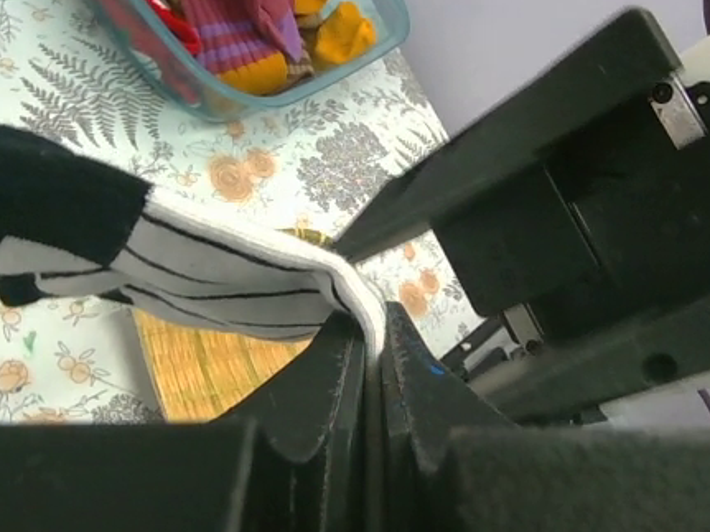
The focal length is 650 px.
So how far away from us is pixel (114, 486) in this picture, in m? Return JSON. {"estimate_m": 0.033}
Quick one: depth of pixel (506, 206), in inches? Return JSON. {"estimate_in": 7.5}
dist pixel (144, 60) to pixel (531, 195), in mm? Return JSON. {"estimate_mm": 411}
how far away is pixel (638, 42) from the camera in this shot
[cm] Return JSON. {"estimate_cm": 16.1}
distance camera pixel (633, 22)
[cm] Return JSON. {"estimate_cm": 16.2}
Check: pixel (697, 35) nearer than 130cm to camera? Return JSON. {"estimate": true}
